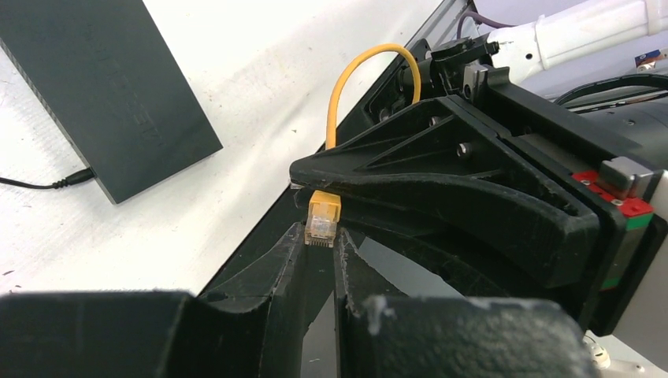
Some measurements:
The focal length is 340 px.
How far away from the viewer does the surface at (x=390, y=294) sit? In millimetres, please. roughly 73 mm
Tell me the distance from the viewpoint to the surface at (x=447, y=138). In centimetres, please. roughly 14.6 cm
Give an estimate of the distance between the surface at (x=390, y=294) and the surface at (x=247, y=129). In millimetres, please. roughly 316 mm
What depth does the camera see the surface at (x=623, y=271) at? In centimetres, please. roughly 9.4 cm
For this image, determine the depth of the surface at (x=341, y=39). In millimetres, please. roughly 448 mm
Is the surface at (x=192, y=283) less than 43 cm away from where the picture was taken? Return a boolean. true
